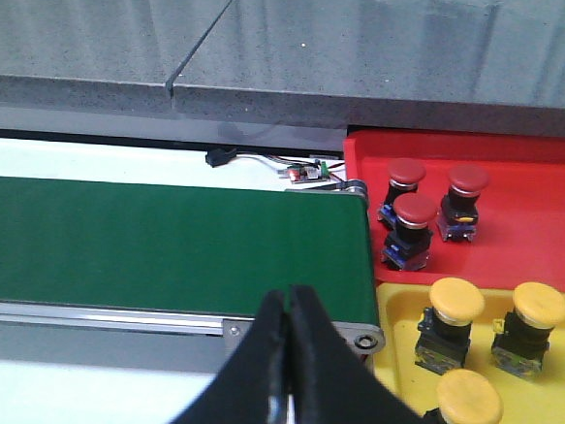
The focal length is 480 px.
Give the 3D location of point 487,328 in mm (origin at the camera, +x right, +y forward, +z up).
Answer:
(176, 415, -99)

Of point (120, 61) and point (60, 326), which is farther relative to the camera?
point (120, 61)

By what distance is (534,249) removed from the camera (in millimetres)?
483

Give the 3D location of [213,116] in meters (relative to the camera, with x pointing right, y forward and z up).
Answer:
(-0.087, 0.600, 0.120)

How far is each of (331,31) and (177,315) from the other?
1.809 feet

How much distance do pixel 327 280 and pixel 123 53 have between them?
46.4 centimetres

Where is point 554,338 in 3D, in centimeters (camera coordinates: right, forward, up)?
(22.9, 40.7, -10.5)

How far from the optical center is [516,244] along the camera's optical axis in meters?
0.489

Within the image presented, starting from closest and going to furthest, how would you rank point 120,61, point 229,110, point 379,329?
1. point 379,329
2. point 229,110
3. point 120,61

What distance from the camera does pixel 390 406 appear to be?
6.8 cm

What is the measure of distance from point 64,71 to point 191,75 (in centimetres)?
16.0

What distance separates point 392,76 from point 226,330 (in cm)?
40.8

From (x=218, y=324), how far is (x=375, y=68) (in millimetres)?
424

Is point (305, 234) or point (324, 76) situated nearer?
point (305, 234)

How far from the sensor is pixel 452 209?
0.474 metres

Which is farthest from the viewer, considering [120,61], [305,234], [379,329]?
[120,61]

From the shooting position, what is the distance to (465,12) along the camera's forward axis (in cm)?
82.8

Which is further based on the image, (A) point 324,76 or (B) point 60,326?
(A) point 324,76

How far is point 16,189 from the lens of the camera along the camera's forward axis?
0.450 metres

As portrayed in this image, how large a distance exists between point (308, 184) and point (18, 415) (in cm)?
36.4

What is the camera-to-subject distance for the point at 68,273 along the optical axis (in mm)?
367

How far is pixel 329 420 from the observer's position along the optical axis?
64mm

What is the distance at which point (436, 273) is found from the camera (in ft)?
1.512
